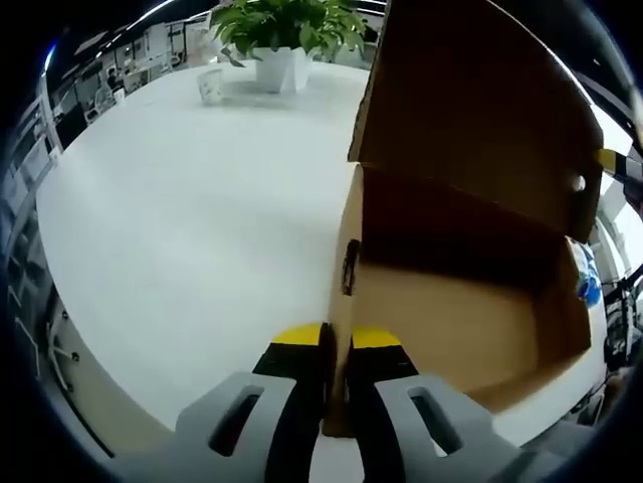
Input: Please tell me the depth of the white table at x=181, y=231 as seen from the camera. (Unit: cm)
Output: about 18.5 centimetres
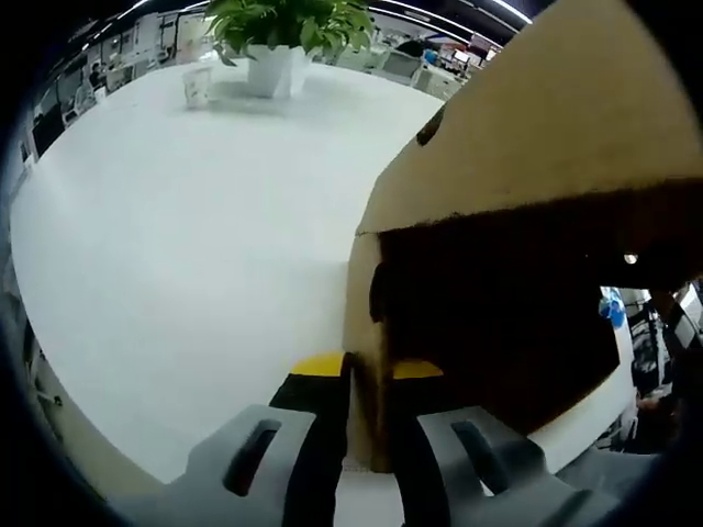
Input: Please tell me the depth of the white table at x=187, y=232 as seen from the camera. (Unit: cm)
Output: about 17.5 centimetres
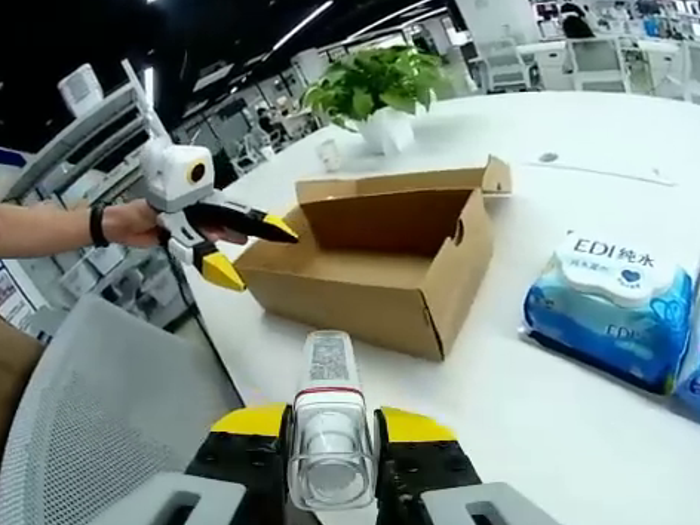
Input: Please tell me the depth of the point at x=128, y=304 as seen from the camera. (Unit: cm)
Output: about 205.8 centimetres
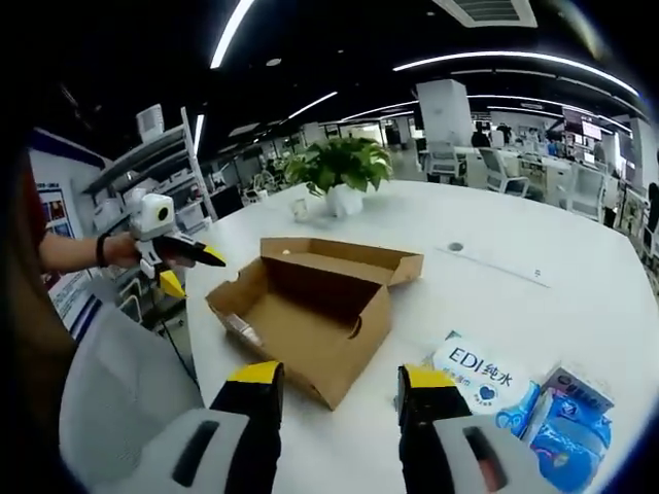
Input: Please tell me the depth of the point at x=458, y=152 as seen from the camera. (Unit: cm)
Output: about 254.9 centimetres
